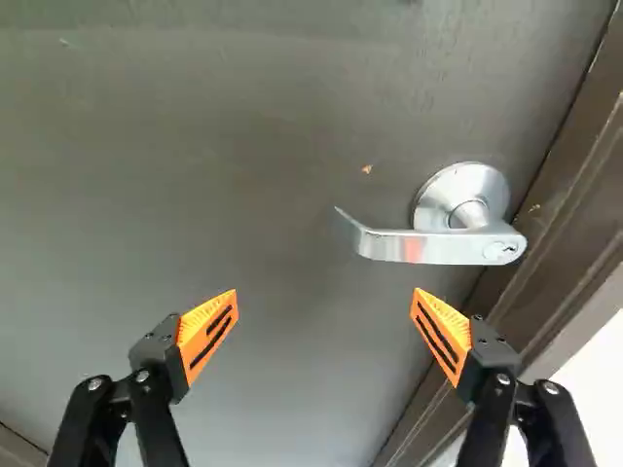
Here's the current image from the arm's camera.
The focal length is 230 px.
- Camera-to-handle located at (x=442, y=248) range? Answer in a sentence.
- From the lens, the handle located at (x=442, y=248) is about 6.4 inches away.
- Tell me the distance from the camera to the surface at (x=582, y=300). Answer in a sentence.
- From the look of it, the surface at (x=582, y=300) is 6.9 inches from the camera.
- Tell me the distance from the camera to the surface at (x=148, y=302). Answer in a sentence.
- From the viewpoint of this photo, the surface at (x=148, y=302) is 10.6 inches away.
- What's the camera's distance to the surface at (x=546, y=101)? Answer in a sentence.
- The distance from the camera to the surface at (x=546, y=101) is 6.8 inches.
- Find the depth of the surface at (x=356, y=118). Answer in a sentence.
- The distance from the camera to the surface at (x=356, y=118) comes out to 7.0 inches.
